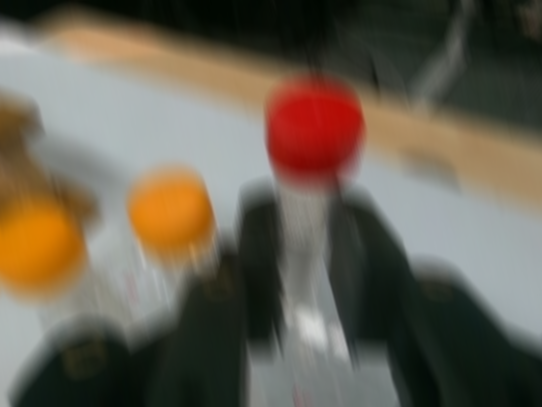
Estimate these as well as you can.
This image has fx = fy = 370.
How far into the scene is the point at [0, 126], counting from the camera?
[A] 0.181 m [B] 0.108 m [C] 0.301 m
[A] 0.181 m
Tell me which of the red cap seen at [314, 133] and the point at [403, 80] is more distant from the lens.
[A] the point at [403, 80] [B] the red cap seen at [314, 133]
[A] the point at [403, 80]
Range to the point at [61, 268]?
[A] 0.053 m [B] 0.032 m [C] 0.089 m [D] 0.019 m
[C] 0.089 m
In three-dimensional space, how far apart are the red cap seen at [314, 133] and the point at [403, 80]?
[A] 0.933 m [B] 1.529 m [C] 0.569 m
[B] 1.529 m
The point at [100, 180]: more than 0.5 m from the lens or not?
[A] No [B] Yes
[A] No
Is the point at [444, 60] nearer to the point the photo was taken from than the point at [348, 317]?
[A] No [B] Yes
[A] No
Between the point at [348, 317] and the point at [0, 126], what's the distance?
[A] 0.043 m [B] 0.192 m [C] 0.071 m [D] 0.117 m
[B] 0.192 m
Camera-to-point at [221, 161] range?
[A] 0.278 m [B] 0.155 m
[A] 0.278 m
